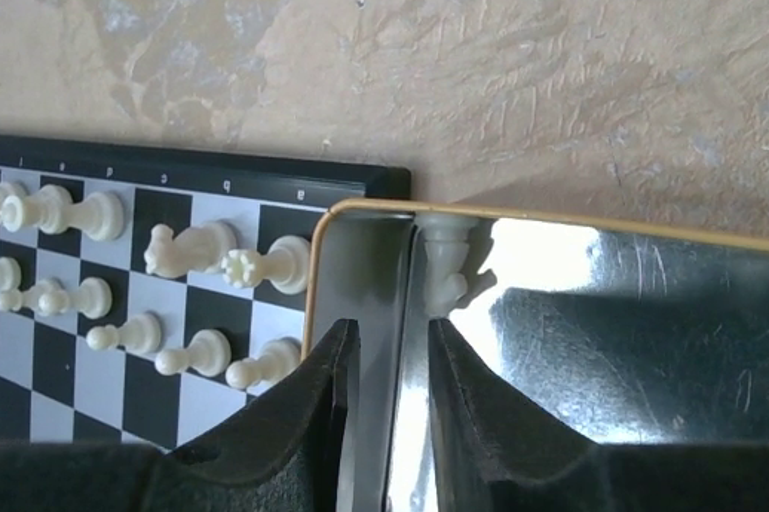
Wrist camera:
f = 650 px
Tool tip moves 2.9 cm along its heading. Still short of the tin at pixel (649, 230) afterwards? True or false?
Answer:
false
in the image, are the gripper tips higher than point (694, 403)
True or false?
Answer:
true
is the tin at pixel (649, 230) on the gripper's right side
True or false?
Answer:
true
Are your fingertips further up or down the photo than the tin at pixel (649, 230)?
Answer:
down
